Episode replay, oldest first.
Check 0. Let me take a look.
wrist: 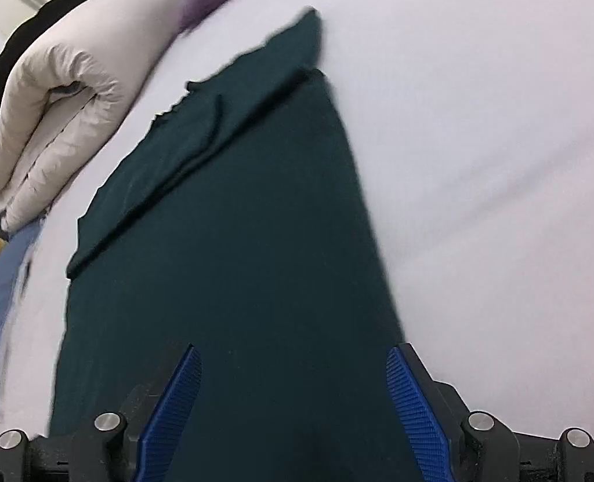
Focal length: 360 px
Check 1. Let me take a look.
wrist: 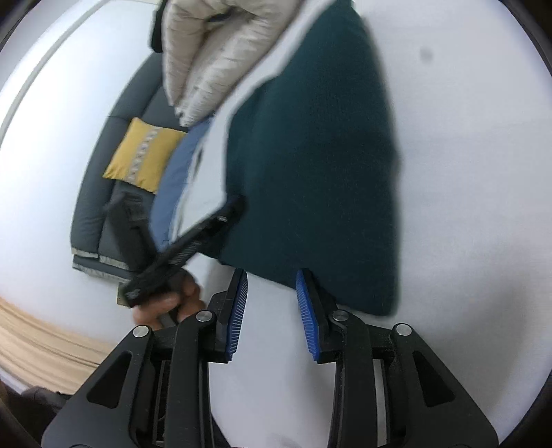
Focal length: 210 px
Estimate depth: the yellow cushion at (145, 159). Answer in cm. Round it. 113
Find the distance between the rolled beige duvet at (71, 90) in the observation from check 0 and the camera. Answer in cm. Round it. 82
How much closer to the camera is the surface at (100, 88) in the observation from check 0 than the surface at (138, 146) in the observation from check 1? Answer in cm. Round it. 35
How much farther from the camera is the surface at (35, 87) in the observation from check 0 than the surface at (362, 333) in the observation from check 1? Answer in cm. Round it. 67
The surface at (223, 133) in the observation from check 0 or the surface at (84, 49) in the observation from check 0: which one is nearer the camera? surface at (223, 133) in the observation from check 0
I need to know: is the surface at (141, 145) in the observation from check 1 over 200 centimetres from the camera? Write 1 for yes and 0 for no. 0
